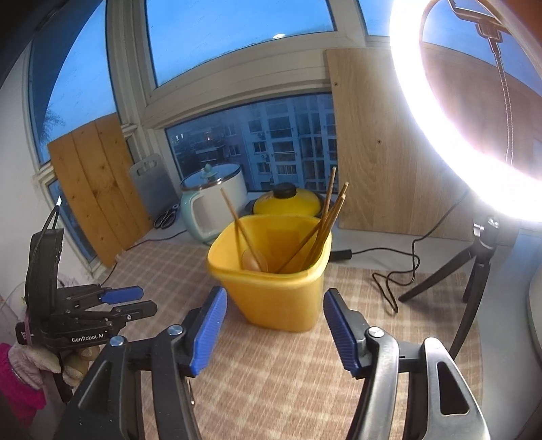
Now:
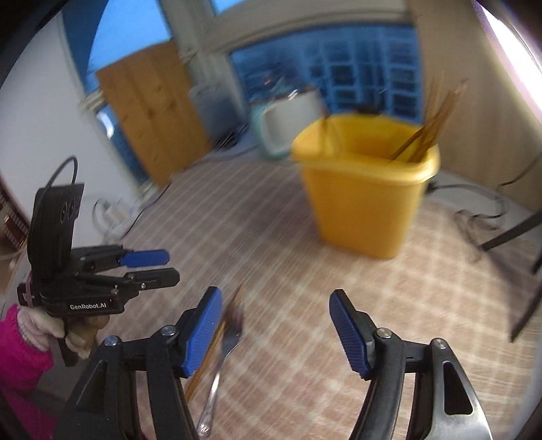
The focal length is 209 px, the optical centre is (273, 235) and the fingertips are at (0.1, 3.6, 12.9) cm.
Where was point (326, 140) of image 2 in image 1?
[240, 237]
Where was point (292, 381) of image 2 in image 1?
[240, 435]
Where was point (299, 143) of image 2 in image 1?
[216, 251]
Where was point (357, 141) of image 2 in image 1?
[268, 234]
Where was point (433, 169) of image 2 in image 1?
[325, 266]
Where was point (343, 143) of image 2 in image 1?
[254, 241]
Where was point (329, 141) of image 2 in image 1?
[243, 239]
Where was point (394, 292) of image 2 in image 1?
[314, 357]
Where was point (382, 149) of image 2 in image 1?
[290, 239]
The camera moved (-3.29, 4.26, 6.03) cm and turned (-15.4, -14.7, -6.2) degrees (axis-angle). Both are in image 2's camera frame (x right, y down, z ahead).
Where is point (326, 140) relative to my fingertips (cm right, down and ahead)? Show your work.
In image 1: (240, 237)
Lens distortion: too large to triangulate
Depth by eye ≈ 23.7 cm
Right of the camera ≈ 6.7 cm
Down from the camera ≈ -11.9 cm
Offset = (right, down, depth) - fingertips = (6.7, -11.9, 23.7) - (0.1, 3.6, 12.9) = (6.6, -15.5, 10.8) cm
Is that point where the fingertips would close? no
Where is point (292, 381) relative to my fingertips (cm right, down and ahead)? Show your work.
In image 1: (240, 435)
Lens distortion: too large to triangulate
Depth by eye ≈ 17.9 cm
Right of the camera ≈ 2.0 cm
Down from the camera ≈ 15.2 cm
Offset = (right, down, depth) - fingertips = (2.0, 15.2, 17.9) - (0.1, 3.6, 12.9) = (1.9, 11.6, 5.0) cm
Is that point where the fingertips would close? no
